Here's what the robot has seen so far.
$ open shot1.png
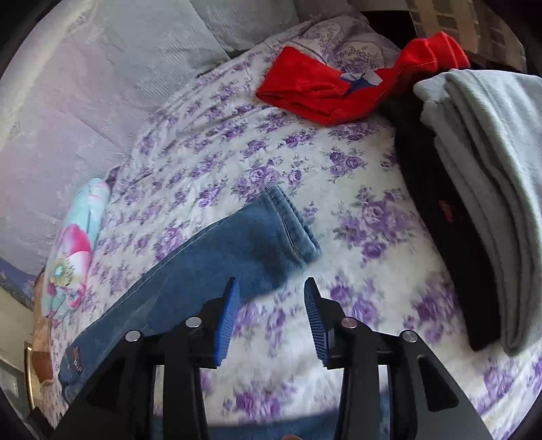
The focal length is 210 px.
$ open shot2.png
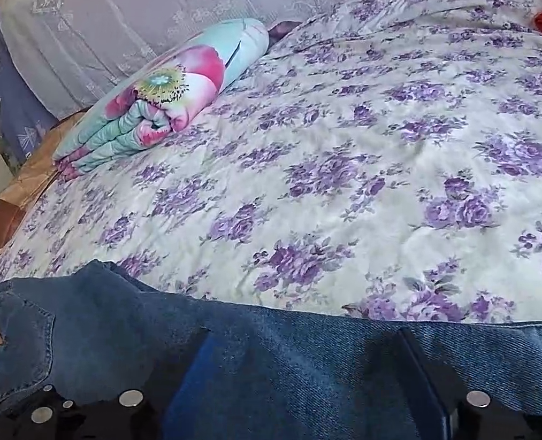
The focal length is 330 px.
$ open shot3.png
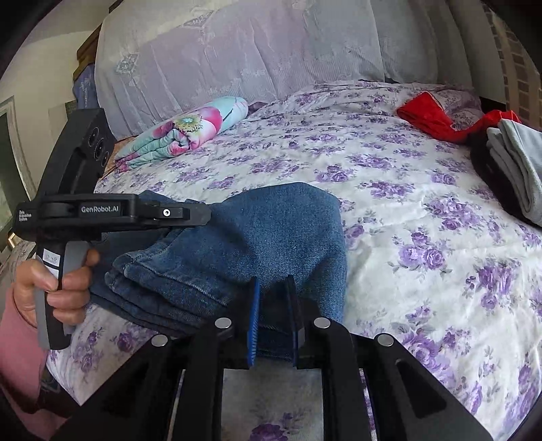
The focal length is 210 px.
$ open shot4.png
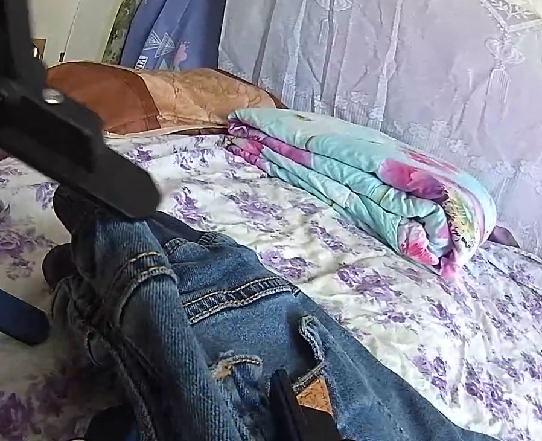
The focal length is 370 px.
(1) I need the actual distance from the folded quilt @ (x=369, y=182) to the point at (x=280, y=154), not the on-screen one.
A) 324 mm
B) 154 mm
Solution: B) 154 mm
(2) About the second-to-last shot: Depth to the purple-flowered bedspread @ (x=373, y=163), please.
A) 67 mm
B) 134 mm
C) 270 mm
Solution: C) 270 mm
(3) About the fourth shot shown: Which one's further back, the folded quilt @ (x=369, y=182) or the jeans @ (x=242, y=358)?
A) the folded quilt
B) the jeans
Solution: A) the folded quilt
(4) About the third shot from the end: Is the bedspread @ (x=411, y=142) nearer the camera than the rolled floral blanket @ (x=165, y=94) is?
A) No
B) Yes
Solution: B) Yes
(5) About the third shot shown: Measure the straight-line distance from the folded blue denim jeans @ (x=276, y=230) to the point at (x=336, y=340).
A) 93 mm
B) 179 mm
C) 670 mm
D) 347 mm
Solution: A) 93 mm
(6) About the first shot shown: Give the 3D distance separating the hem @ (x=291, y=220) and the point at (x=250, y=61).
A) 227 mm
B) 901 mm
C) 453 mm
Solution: C) 453 mm
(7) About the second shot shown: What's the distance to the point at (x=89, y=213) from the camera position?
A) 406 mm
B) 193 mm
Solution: A) 406 mm
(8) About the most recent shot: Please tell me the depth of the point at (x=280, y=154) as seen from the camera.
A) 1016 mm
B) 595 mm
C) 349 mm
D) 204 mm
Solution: B) 595 mm
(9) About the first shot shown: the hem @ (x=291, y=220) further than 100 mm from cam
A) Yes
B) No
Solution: A) Yes
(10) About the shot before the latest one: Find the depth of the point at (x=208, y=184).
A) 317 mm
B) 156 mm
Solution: A) 317 mm
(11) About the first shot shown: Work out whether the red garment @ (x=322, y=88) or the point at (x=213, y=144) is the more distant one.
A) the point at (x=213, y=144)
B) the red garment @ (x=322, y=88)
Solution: A) the point at (x=213, y=144)
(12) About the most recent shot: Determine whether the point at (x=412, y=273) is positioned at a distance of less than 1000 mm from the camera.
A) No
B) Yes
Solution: B) Yes
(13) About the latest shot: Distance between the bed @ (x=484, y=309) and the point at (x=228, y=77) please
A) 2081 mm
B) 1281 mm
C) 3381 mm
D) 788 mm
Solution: D) 788 mm
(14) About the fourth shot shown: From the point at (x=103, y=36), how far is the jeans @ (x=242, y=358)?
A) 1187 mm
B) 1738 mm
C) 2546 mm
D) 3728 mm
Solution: B) 1738 mm
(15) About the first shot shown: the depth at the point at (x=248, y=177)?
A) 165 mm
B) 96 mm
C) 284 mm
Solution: C) 284 mm
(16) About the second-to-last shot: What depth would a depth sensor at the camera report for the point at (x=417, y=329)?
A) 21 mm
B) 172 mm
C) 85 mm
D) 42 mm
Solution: C) 85 mm
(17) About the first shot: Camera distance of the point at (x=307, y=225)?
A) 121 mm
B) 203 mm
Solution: B) 203 mm
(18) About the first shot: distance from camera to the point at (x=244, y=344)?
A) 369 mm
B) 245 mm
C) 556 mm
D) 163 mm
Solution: D) 163 mm
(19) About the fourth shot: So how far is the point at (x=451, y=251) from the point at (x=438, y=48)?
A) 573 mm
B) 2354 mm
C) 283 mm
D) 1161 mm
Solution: A) 573 mm
